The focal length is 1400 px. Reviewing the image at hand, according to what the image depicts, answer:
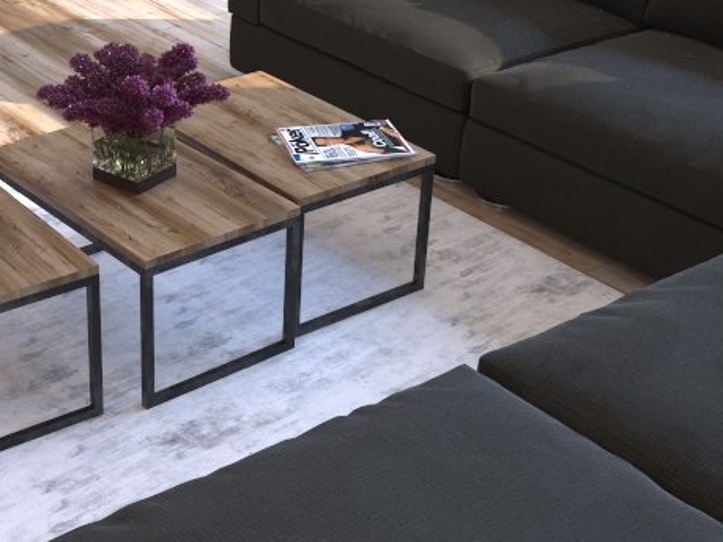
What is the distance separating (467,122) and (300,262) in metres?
0.90

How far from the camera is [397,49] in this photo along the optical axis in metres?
3.88

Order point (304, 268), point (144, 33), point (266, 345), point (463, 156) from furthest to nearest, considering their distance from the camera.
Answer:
point (144, 33), point (463, 156), point (304, 268), point (266, 345)

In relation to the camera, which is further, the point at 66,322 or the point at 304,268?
the point at 304,268

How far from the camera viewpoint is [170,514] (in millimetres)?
2012

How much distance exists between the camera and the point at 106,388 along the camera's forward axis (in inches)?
115

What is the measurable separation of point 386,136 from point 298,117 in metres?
0.24

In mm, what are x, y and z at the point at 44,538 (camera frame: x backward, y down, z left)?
(-2485, 482, 568)

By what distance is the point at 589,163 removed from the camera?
3.47 metres

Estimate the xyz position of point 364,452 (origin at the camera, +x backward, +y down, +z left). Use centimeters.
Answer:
(-217, 28, 0)

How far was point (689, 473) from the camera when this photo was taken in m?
2.23

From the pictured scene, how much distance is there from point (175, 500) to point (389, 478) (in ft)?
1.05

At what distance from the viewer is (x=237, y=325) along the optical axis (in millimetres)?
3171

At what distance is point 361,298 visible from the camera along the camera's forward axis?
10.9 feet

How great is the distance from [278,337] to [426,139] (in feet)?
3.24

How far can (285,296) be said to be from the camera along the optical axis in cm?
304

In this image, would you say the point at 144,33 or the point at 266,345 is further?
the point at 144,33

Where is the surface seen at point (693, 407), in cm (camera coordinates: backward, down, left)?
(-234, 22, -53)

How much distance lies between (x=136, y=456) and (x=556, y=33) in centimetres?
190

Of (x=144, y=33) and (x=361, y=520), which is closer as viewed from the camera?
(x=361, y=520)

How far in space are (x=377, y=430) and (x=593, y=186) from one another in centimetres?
143

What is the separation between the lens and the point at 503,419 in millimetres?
2293

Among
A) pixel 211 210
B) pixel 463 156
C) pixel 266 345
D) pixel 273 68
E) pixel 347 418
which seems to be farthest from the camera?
pixel 273 68
